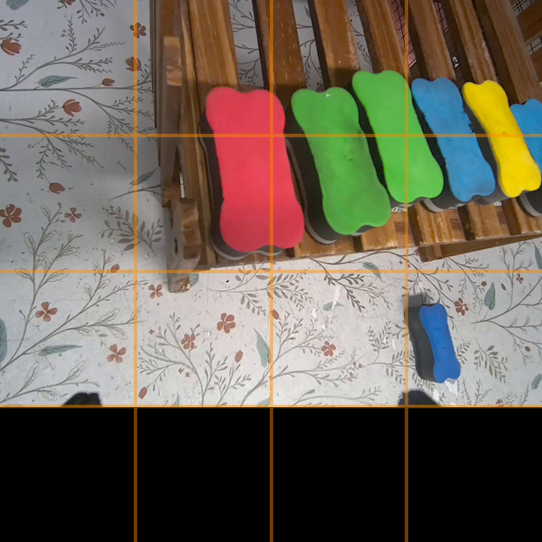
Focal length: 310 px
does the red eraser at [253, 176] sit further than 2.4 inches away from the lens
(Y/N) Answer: Y
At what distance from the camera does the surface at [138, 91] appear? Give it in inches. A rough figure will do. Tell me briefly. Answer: Maybe 12 inches.
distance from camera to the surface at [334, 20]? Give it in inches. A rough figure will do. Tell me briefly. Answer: Somewhere near 8 inches.
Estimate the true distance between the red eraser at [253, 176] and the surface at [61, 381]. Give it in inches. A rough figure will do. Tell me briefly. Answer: Best guess: 9 inches.
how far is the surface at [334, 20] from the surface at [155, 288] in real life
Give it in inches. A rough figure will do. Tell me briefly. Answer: 9 inches or so.
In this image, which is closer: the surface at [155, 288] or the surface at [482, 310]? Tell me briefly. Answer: I'd say the surface at [155, 288].
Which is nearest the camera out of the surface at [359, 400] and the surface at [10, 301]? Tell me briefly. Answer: That's the surface at [10, 301].
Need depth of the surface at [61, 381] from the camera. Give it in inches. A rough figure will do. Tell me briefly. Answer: It's 8 inches away.
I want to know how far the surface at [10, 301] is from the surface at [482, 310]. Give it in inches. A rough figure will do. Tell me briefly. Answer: They're about 19 inches apart.
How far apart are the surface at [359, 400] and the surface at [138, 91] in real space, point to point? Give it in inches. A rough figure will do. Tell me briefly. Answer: Just about 14 inches.
